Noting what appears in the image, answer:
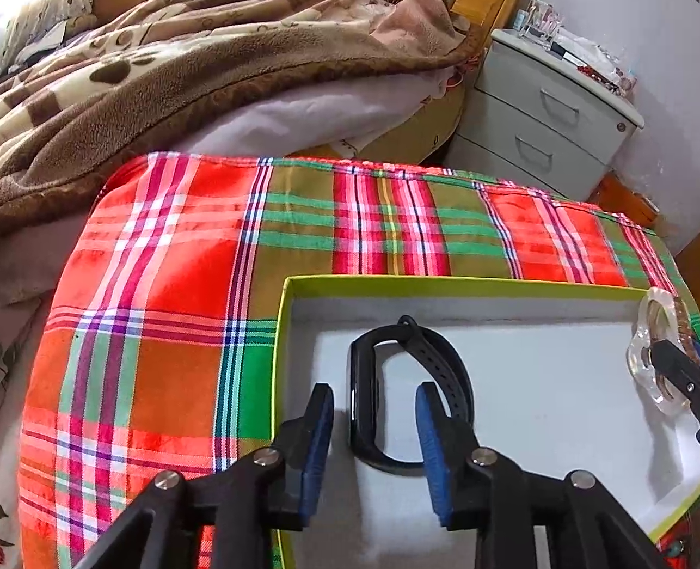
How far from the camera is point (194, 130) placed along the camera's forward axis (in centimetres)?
28.6

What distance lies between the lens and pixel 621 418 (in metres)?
0.14

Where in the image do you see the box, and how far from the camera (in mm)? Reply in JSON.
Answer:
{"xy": [569, 401], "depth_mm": 147}

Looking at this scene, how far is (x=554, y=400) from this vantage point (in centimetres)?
14.6

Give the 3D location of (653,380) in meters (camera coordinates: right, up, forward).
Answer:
(0.202, -0.061, 0.148)

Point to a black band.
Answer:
(405, 395)

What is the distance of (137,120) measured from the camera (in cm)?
25.3

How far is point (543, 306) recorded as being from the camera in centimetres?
16.3

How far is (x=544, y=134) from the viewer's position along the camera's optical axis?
63.5 centimetres

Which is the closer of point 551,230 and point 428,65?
point 551,230

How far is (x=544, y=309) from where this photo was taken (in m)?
0.17

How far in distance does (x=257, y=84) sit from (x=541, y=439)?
40.0cm

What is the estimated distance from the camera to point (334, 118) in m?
0.38

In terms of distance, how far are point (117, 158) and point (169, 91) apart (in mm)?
90

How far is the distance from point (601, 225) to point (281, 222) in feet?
0.94

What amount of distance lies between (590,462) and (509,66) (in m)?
0.77

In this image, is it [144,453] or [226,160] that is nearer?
[144,453]

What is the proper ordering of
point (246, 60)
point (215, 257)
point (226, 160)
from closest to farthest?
point (215, 257), point (226, 160), point (246, 60)

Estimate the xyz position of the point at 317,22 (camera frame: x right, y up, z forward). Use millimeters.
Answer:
(-90, 620, 611)
